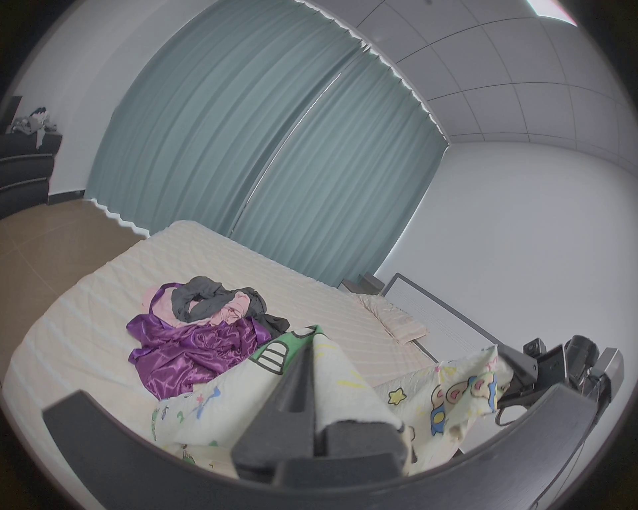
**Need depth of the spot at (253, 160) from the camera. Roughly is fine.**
approximately 125 centimeters

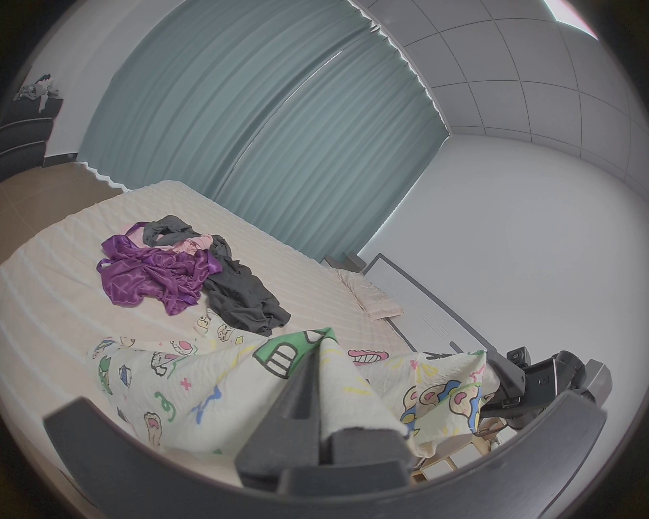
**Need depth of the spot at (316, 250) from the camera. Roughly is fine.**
approximately 198 centimeters

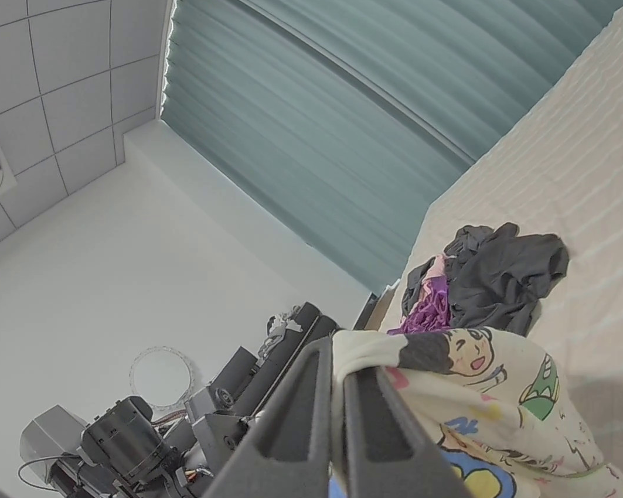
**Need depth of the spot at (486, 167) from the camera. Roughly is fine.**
approximately 115 centimeters

